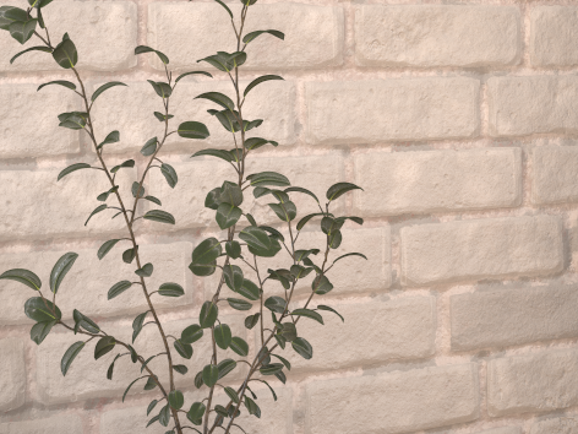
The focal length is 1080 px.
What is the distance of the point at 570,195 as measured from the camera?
114 cm

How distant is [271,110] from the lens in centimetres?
100

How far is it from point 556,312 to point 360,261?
24 cm

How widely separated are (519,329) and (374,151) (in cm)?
25

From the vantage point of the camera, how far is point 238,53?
692 millimetres

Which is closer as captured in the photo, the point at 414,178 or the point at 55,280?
the point at 55,280

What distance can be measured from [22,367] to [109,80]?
25 cm

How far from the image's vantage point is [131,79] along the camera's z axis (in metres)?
0.94

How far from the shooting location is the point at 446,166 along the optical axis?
1.07 m

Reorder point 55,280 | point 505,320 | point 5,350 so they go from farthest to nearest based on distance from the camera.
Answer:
1. point 505,320
2. point 5,350
3. point 55,280

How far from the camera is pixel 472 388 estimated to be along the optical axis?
1.12 m

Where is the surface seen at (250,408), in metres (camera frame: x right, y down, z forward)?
(-0.03, 0.14, 0.84)

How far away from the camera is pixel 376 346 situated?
1.07m

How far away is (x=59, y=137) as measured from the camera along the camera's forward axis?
926 millimetres

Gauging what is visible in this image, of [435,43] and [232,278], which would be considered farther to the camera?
[435,43]

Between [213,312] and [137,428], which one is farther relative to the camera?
[137,428]

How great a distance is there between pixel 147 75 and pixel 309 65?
155 mm

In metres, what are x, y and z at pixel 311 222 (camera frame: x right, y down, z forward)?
(0.02, 0.00, 1.03)

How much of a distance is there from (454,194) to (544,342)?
7.6 inches

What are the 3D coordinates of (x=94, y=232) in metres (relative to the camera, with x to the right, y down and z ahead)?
(-0.17, 0.01, 0.95)

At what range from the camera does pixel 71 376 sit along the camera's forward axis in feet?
3.15

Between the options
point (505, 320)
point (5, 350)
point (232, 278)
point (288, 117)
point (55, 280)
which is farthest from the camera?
point (505, 320)

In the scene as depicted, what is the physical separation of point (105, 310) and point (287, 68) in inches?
10.7
